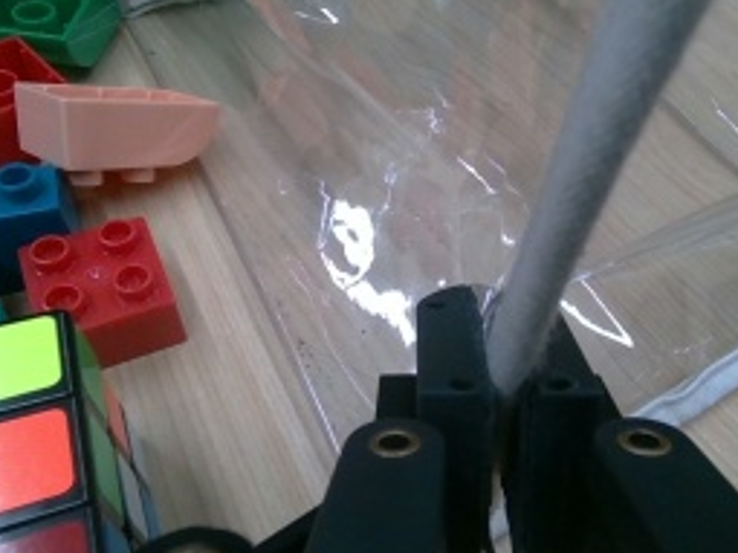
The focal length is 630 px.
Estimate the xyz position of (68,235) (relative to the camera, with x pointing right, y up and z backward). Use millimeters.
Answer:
(-78, 10, -173)

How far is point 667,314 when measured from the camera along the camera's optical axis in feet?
0.633

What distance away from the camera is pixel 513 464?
81 millimetres

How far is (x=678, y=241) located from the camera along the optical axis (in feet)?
0.695

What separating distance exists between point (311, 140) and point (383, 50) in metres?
0.064

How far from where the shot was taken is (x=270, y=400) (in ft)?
0.550

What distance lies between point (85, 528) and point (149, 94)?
0.493 feet

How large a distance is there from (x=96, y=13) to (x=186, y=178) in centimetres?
7.5

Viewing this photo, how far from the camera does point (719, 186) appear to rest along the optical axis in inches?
9.15

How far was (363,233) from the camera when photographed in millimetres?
205

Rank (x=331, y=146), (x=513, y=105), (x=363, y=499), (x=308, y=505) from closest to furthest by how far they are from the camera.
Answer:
1. (x=363, y=499)
2. (x=308, y=505)
3. (x=331, y=146)
4. (x=513, y=105)

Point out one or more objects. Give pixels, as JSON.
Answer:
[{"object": "cord", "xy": [606, 123]}]

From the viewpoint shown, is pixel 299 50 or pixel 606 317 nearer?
pixel 606 317

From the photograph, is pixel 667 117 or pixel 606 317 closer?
pixel 606 317

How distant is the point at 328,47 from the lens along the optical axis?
264 mm

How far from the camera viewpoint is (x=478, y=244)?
0.205 meters

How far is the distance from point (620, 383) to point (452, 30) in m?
0.178

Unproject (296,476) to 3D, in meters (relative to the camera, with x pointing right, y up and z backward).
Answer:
(-0.017, -0.049, -0.156)
